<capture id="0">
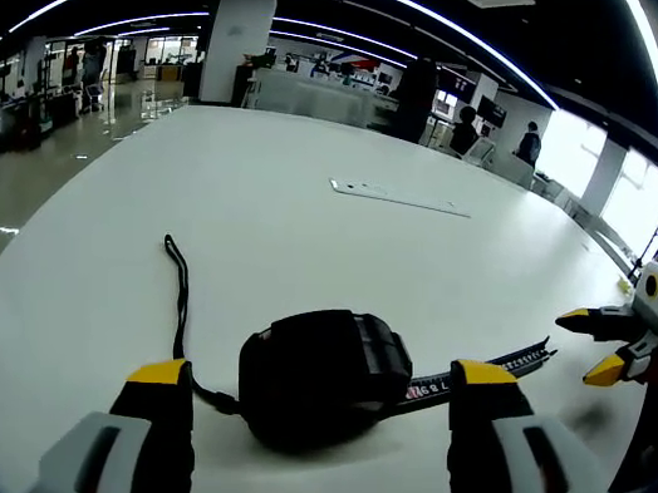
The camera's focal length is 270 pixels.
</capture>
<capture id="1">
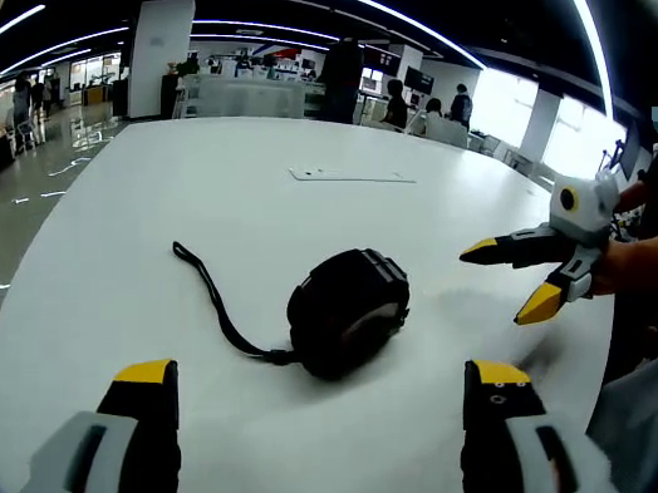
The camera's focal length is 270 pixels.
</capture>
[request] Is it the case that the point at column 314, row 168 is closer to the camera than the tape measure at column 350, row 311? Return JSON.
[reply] {"result": false}
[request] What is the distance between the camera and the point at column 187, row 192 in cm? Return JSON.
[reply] {"result_cm": 35.8}
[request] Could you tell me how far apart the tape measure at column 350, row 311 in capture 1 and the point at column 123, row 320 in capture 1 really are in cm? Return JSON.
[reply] {"result_cm": 19.3}
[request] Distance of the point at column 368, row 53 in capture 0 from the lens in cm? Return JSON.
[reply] {"result_cm": 498.7}
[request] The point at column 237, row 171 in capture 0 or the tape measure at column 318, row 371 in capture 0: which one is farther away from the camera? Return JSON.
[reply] {"result": "point at column 237, row 171 in capture 0"}
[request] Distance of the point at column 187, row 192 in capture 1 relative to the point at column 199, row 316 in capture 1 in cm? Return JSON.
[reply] {"result_cm": 23.8}
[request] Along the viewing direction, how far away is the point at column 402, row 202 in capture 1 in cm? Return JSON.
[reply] {"result_cm": 47.4}
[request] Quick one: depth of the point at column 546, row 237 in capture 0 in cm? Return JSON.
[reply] {"result_cm": 60.6}
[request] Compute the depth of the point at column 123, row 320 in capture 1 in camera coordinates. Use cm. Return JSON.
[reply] {"result_cm": 17.1}
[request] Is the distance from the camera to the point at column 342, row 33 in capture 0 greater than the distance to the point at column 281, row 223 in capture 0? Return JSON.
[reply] {"result": true}
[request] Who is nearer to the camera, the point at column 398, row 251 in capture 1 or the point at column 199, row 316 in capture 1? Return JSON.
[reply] {"result": "point at column 199, row 316 in capture 1"}
